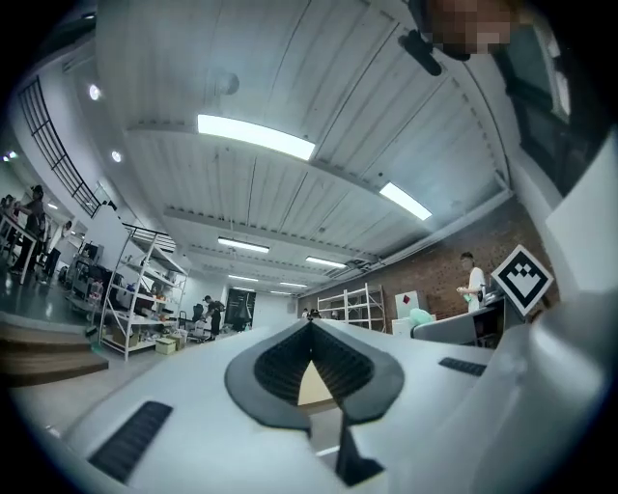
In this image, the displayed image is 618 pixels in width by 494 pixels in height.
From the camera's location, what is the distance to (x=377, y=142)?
59.37 inches

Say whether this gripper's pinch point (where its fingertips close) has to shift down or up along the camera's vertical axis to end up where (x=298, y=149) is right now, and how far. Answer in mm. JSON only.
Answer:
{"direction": "up", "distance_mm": 1039}

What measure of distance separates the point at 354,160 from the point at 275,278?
16.413 ft

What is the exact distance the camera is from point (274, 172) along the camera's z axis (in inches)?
78.18

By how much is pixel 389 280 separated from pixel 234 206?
442.7cm

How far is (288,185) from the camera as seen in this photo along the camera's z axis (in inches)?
87.23

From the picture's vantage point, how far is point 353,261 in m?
4.705

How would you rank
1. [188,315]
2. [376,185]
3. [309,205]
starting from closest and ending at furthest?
[376,185] < [309,205] < [188,315]

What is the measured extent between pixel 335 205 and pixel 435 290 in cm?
303.3

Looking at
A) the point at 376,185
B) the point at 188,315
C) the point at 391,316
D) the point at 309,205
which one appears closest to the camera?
the point at 376,185

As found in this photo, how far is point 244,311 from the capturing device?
3.603 feet

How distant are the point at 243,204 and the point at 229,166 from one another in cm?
81.3

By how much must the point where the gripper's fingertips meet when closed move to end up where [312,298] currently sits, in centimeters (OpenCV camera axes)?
(15.3, 209.8, 582.0)

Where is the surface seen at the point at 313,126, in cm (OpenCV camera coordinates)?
(5.6, -139.8, 140.8)

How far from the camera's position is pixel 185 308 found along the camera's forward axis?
166.87 inches

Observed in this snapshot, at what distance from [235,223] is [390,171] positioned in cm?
315.8

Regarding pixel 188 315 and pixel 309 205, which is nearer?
pixel 309 205

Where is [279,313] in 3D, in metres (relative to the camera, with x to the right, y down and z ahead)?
(-1.243, 2.826, 5.904)

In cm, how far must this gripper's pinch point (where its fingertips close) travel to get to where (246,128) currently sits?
162.6

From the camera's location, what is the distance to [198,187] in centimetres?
214.3

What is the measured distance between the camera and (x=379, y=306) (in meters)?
3.841

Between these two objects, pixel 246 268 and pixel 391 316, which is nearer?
pixel 391 316

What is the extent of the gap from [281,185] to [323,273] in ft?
13.124

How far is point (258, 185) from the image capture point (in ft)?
7.223

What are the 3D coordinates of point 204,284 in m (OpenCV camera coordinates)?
(-3.990, 1.409, 4.825)

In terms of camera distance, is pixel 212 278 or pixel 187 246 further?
pixel 212 278

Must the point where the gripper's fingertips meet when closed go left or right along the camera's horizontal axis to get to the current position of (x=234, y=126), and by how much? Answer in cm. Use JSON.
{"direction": "left", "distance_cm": 70.4}
